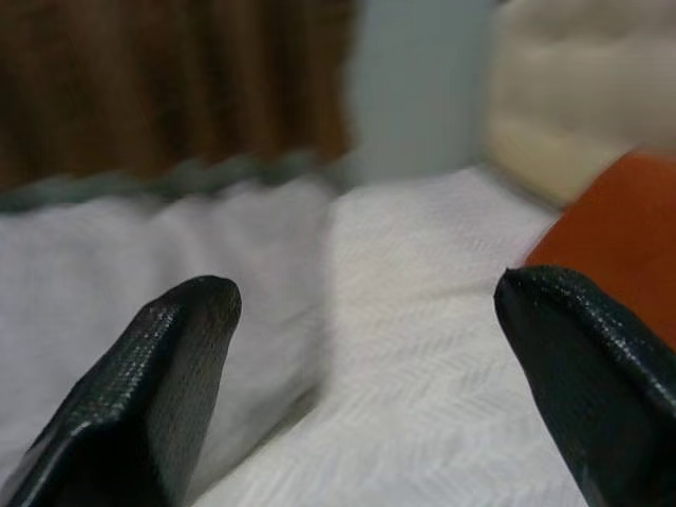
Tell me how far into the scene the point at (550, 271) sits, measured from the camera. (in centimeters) 9 centimeters
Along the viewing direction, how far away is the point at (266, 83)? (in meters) 0.90 meters
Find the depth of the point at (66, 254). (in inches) 34 inches
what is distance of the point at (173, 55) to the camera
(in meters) 0.87 meters
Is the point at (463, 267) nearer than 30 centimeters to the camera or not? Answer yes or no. no
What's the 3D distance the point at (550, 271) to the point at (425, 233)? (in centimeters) 73 centimeters
